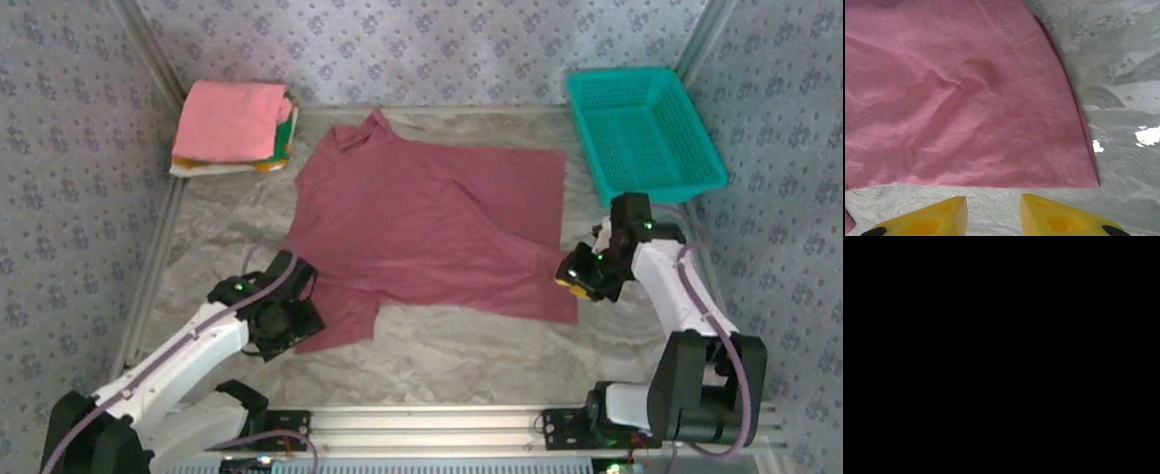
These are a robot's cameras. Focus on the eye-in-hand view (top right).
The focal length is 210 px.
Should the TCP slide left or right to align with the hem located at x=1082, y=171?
right

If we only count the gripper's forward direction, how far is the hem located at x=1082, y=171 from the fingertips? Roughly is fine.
5 centimeters

